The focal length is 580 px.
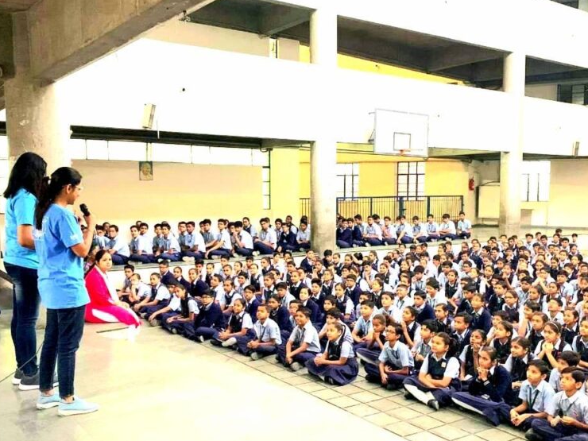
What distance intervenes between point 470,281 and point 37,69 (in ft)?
20.4

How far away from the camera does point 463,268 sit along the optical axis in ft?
30.8

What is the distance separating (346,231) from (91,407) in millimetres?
10050

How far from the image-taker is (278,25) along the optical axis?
13.6 metres

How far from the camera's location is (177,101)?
10.6 metres

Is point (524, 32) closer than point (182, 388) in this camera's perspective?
No

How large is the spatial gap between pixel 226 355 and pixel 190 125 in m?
5.60

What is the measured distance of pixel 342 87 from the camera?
12.9m

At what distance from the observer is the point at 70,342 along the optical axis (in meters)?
3.81

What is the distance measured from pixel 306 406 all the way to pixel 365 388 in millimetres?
1100

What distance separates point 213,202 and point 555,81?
500 inches

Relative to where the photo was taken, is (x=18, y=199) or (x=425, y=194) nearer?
(x=18, y=199)

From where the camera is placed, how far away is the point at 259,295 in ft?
26.0

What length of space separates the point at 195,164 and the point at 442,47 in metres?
8.68

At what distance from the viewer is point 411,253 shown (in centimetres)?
1082

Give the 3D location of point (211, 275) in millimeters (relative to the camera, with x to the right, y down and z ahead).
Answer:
(-1230, 829, 8766)

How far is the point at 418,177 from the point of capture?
70.9 ft

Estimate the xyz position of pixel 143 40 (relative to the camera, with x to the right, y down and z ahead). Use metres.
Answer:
(-2.59, -3.11, 10.35)

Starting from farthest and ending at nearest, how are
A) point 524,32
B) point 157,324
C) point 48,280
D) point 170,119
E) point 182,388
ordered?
point 524,32 → point 170,119 → point 157,324 → point 182,388 → point 48,280

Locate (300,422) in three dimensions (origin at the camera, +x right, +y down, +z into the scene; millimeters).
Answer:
(49, 1455, 4122)

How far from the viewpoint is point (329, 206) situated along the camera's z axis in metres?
12.4

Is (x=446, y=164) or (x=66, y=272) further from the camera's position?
(x=446, y=164)

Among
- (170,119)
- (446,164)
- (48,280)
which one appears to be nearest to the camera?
(48,280)
